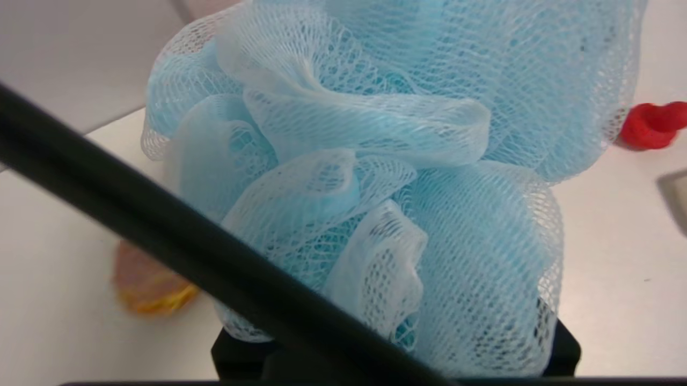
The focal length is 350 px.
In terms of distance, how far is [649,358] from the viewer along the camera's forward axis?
28.9cm

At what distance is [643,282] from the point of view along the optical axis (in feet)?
1.00

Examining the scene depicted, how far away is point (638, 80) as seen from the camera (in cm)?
35.3

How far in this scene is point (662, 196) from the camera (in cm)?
32.3

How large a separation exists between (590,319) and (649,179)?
14.8cm

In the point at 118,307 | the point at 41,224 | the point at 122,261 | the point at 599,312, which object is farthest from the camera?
the point at 41,224

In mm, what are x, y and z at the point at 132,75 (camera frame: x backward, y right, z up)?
(-361, -222, 127)

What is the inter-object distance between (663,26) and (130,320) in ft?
2.03

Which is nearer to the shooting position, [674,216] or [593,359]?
[593,359]

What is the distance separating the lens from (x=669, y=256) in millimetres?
309

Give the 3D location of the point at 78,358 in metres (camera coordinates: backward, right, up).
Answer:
(-0.314, -0.242, -0.150)

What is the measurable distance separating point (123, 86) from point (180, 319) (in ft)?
0.80

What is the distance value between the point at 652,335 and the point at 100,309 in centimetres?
49.6

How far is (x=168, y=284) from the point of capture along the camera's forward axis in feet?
0.93

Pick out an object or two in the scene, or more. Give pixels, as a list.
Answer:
- pouf (386, 160)

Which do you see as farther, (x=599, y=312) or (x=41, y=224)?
(x=41, y=224)

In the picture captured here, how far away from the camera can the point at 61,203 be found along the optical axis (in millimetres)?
350

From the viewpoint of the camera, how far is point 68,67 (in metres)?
0.36
